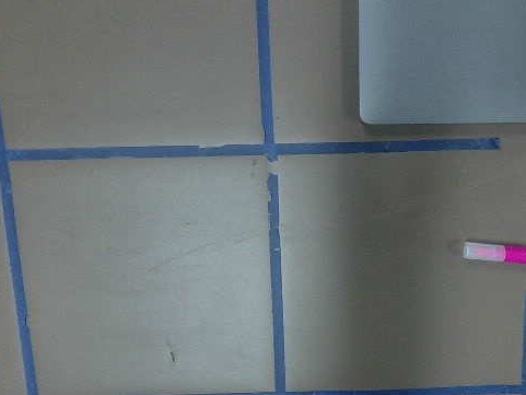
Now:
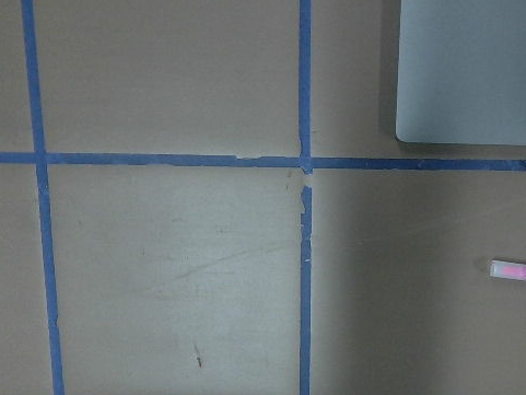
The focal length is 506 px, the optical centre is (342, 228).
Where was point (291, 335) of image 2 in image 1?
[264, 326]
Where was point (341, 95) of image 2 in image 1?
[303, 79]
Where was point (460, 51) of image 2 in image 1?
[422, 29]
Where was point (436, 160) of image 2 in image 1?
[403, 142]
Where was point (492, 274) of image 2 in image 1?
[465, 256]
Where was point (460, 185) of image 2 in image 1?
[429, 166]
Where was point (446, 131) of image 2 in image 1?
[411, 112]
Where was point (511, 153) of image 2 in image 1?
[479, 132]
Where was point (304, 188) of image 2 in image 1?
[270, 176]
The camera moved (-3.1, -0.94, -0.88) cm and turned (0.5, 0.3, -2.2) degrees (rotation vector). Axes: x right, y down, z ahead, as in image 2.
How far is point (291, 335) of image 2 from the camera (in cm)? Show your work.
In image 1: (264, 326)
Lens distortion: small
With the camera's turn undone = (264, 326) rotated by (-0.5, -0.3, 2.2) degrees = (257, 328)
Disparity in x = 257 − 291 = -34 px
Pixels from centre = 257 − 342 = -85 px
Depth = (focal length × move right − pixels from centre × move ahead) ÷ disparity = (506 × (-3.1) − (-85) × (-0.88)) ÷ (-34) = (-1568.6 − 74.8) ÷ (-34) = -1643.4 ÷ (-34) = 48.3 cm
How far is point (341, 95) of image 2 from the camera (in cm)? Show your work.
In image 1: (303, 79)
Lens distortion: small
With the camera's turn undone = (303, 79) rotated by (-0.5, -0.3, 2.2) degrees = (306, 82)
Disparity in x = 306 − 341 = -35 px
Pixels from centre = 306 − 342 = -36 px
Depth = (focal length × move right − pixels from centre × move ahead) ÷ disparity = (506 × (-3.1) − (-36) × (-0.88)) ÷ (-35) = (-1568.6 − 31.68) ÷ (-35) = -1600.28 ÷ (-35) = 45.7 cm
